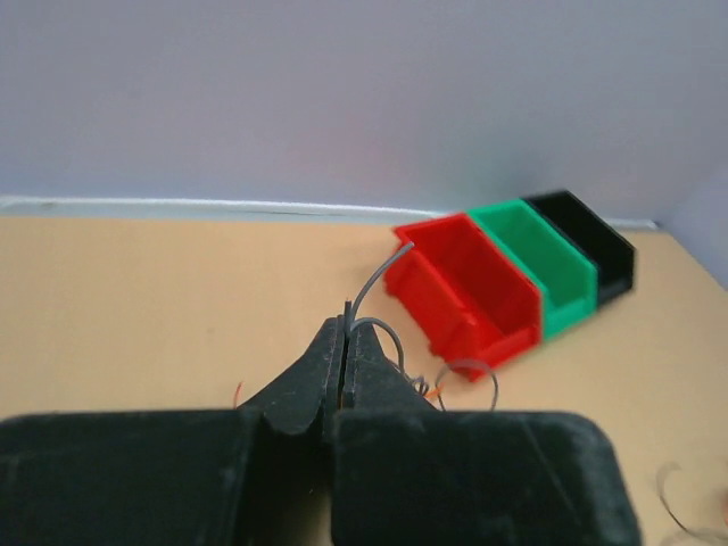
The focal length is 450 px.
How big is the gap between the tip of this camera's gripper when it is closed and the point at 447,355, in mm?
353

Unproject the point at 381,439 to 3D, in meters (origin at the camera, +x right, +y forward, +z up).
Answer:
(0.001, 0.033, -0.012)

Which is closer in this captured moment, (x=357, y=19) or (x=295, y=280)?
(x=357, y=19)

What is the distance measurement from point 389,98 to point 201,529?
0.541 metres

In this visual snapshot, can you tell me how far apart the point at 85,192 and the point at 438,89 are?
0.424 metres

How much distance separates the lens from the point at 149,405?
36.7 centimetres

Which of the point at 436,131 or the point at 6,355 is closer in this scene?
the point at 6,355

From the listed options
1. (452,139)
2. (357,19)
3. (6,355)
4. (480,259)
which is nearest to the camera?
(6,355)

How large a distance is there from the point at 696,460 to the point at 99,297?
2.188 feet

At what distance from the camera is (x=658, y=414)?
0.536m

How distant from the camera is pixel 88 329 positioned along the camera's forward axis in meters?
0.395

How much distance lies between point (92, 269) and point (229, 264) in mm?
131

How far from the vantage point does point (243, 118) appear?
489 millimetres

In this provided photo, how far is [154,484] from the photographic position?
3.1cm

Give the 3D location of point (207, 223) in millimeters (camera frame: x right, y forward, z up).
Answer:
(-189, 525, 66)

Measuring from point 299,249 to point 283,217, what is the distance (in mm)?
63

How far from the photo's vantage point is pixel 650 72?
598 mm

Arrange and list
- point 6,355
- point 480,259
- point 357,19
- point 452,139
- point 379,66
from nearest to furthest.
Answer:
point 6,355, point 357,19, point 379,66, point 480,259, point 452,139

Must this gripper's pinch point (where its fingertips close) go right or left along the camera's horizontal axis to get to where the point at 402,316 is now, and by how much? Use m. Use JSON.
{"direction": "right", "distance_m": 0.046}

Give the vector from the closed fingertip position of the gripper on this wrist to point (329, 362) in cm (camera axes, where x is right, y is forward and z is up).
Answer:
(-0.3, -4.6, -0.3)

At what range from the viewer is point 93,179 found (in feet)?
1.608

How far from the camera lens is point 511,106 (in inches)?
22.76

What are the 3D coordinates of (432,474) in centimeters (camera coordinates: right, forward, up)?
(0.5, 3.1, -1.4)

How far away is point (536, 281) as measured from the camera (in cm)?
50.9

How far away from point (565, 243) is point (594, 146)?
20.7 cm

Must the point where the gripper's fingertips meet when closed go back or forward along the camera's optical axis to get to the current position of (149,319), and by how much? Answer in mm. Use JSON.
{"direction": "forward", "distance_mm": 269}

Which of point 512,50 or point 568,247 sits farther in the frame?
point 568,247
